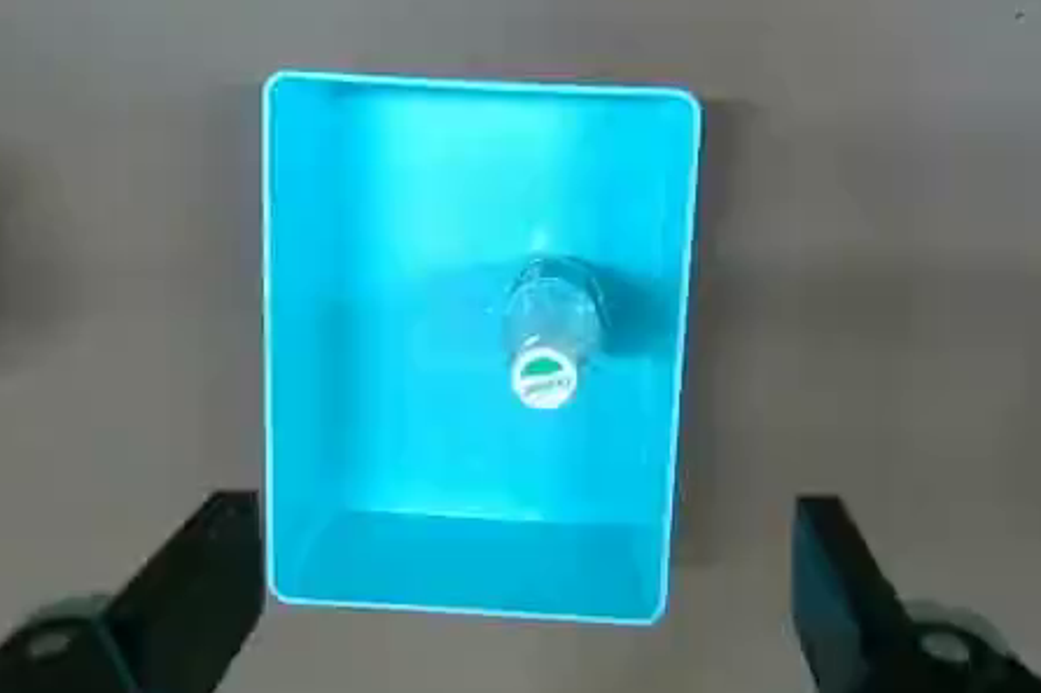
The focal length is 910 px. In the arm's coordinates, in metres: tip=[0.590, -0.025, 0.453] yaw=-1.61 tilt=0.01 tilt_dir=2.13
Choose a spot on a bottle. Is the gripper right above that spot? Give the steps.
Bottle: at (554, 313)
Going straight down, the gripper lands at: (584, 202)
Error right in the image ≈ -0.015 m
Error up in the image ≈ -0.047 m
Image right, in the arm's axes = (cos(yaw), sin(yaw)) = (cos(-1.61), sin(-1.61)) = (-0.039, -0.999)
Image up, in the arm's axes = (-sin(yaw), cos(yaw)) = (0.999, -0.039)
Move = error right · image right + error up · image up = -0.015 · (-0.039, -0.999) + (-0.047) · (0.999, -0.039) = (-0.046, 0.017) m
Goal = tip + move = (0.590, -0.025) + (-0.046, 0.017) = (0.544, -0.008) m
Length of the move = √((-0.046)² + 0.017²) = 0.049 m
Lined up (within 0.02 m)? 0.049 ≥ 0.02, so no
